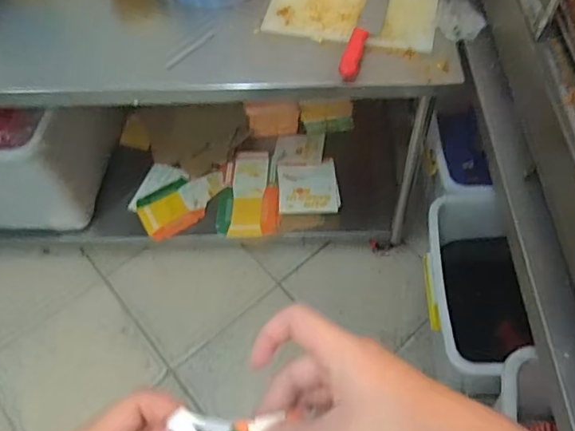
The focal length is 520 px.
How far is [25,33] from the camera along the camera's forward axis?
3.994 feet

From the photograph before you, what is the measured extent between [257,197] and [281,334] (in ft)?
3.97

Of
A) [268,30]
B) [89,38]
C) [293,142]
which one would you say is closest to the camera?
[268,30]

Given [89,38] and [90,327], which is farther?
[90,327]

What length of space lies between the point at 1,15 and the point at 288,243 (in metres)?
0.91

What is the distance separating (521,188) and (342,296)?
94.0 centimetres

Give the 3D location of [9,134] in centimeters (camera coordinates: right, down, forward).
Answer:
(-74.5, -22.1, 145.1)

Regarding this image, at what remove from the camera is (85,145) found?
4.772 ft

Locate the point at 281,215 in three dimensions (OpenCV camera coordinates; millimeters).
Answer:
(-16, -3, 1500)

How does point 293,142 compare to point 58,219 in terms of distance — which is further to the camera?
point 293,142

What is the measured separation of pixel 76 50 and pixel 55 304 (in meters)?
0.76

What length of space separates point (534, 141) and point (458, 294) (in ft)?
1.71

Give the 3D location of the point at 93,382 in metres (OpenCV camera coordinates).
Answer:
(-0.551, 0.476, 1.571)

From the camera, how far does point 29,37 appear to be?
4.013ft

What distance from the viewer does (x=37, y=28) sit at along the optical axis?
4.008 ft

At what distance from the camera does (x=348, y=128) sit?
167.2 centimetres

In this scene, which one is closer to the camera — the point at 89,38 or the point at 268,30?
the point at 268,30

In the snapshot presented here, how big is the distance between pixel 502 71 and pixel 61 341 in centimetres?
139.9

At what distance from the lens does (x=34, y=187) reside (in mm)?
1359

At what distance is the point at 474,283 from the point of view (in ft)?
3.94

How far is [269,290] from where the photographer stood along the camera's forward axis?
1.61 meters

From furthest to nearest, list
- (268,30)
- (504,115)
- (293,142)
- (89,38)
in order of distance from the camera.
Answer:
1. (293,142)
2. (89,38)
3. (268,30)
4. (504,115)

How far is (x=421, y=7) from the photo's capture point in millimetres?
994
